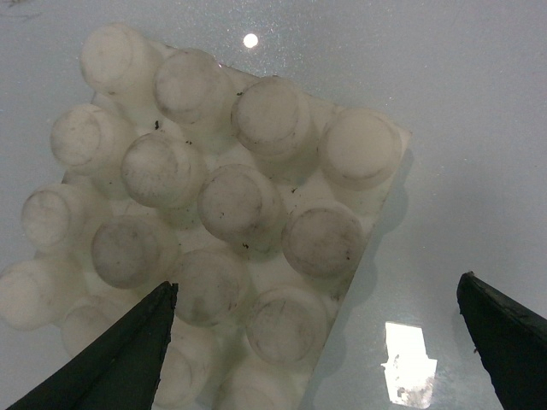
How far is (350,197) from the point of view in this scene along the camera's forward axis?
0.391ft

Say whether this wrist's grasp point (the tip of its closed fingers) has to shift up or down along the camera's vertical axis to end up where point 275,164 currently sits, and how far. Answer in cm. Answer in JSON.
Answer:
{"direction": "up", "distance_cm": 3.9}

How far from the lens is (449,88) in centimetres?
13.7

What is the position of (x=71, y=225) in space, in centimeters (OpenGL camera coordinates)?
(-8.1, -0.7, -13.5)

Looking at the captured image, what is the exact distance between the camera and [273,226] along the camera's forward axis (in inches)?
4.83

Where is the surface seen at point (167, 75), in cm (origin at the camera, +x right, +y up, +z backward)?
(-3.7, 4.6, -11.7)

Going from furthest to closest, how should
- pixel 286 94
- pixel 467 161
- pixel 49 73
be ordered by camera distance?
pixel 49 73 → pixel 467 161 → pixel 286 94

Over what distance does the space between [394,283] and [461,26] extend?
10.8 cm

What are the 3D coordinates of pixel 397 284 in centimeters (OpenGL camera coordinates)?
(5.0, -3.1, -13.9)

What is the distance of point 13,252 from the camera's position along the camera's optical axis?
0.171 metres

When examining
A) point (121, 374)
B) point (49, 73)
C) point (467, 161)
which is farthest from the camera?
point (49, 73)

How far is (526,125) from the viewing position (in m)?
0.131

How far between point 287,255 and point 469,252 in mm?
77

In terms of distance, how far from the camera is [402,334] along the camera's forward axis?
137 millimetres

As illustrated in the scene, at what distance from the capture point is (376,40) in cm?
14.2

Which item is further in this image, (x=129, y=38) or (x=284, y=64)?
(x=284, y=64)

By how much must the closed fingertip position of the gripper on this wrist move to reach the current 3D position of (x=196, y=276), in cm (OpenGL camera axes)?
(-3.4, 0.0, -1.3)

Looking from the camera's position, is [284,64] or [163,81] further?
[284,64]

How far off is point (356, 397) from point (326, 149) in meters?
0.105

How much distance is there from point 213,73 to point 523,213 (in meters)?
0.128

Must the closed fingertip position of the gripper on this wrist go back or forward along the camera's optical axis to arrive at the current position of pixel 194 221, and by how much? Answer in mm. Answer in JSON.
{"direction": "forward", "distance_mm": 30}

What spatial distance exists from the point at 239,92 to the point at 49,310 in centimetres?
11.5

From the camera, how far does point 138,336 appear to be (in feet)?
0.258

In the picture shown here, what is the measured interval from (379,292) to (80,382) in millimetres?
111

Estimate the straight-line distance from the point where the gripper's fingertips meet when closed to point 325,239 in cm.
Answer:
1.6

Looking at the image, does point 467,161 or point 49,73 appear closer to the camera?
point 467,161

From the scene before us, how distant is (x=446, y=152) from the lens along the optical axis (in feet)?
0.447
